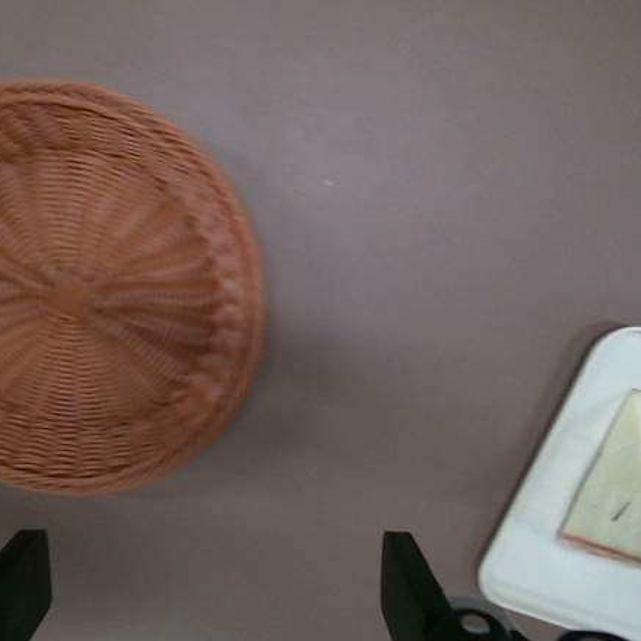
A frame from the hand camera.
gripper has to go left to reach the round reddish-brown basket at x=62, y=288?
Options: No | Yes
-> Yes
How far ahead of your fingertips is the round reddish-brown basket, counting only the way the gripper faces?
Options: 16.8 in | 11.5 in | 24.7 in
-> 11.5 in
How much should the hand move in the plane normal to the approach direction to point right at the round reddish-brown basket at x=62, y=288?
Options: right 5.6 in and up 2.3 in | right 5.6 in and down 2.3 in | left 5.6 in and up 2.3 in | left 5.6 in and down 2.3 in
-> left 5.6 in and up 2.3 in
